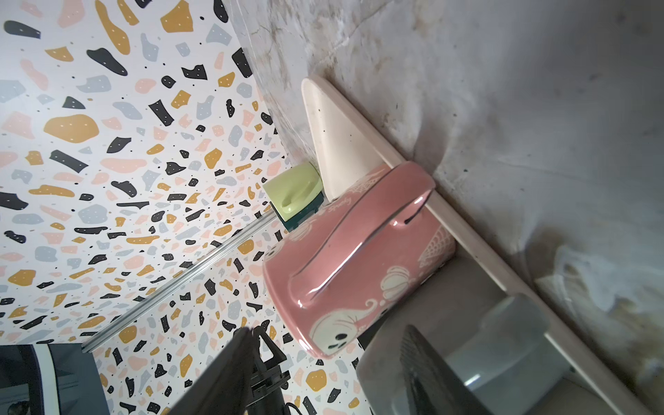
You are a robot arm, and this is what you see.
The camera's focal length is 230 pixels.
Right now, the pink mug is 60 mm from the gripper tips.
